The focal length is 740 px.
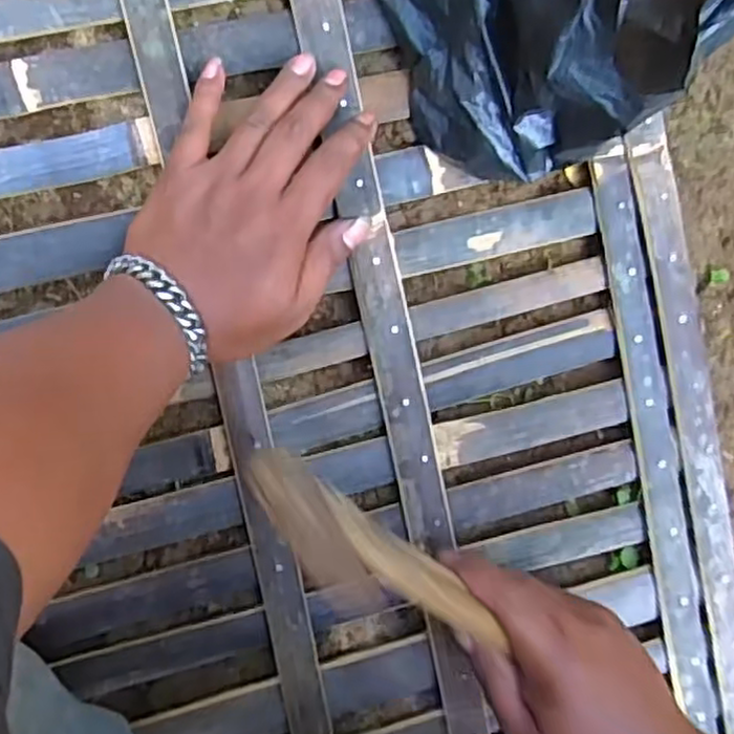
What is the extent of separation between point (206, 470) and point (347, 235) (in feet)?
0.53

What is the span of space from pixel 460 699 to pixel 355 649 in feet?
0.23

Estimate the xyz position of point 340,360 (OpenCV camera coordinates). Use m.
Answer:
(-0.017, -0.006, 0.444)

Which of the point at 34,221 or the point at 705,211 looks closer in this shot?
the point at 34,221

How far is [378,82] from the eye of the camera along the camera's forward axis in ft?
1.37

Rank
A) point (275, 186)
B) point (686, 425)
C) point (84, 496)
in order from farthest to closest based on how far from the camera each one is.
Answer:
point (686, 425), point (275, 186), point (84, 496)

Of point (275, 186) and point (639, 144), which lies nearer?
point (275, 186)

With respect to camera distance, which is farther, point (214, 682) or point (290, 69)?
point (214, 682)

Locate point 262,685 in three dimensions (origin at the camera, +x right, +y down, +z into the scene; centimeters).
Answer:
(-6.6, 18.7, 47.3)

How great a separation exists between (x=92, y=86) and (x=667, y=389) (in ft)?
1.29

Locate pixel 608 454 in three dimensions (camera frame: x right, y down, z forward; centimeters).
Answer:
(14.9, 5.1, 50.5)

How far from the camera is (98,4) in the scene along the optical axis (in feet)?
1.20

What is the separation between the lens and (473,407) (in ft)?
1.58

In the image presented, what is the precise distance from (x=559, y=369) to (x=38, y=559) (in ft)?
1.18

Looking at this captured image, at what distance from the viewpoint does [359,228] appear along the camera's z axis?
15.22 inches

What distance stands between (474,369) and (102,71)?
280mm

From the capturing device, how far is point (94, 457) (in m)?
0.25

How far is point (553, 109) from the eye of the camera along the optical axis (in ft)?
1.21

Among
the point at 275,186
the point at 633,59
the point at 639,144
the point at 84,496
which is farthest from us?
the point at 639,144

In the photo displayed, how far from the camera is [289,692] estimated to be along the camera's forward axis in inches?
18.35

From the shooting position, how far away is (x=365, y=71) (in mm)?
418

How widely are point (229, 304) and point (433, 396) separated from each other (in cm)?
15.3

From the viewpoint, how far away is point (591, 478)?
0.50 metres
